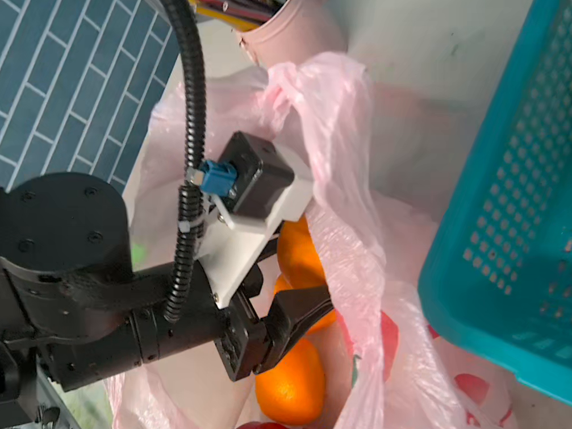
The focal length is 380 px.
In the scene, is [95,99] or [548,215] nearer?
[548,215]

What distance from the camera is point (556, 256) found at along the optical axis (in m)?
0.322

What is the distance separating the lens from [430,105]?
0.428m

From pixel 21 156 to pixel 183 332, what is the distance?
0.591 meters

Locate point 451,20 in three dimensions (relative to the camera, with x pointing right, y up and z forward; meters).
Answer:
(0.163, 0.183, 0.454)

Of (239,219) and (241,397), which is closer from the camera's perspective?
(239,219)

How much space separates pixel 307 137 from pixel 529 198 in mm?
195

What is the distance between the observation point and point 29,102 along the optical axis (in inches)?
24.54

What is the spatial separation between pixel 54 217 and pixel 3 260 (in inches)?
1.01

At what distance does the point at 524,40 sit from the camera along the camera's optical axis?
0.289 m

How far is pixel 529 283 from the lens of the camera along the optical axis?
0.322 meters

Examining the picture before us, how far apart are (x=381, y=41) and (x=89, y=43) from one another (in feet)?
1.722

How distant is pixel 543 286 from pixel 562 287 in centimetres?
1.0

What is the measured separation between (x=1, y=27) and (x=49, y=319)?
641 mm

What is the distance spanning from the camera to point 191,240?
0.608 ft

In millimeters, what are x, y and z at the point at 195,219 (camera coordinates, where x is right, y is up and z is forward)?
(-45, -3, 182)

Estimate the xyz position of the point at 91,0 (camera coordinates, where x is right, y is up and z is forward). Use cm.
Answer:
(-35.8, 36.2, 68.9)

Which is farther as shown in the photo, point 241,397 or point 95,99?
point 95,99

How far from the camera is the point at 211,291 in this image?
23.1cm

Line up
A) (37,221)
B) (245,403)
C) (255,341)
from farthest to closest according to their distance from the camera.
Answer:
(245,403), (255,341), (37,221)

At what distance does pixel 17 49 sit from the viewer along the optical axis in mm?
601

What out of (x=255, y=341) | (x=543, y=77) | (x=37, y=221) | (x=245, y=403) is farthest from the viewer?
(x=245, y=403)

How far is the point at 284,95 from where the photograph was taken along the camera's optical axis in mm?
214
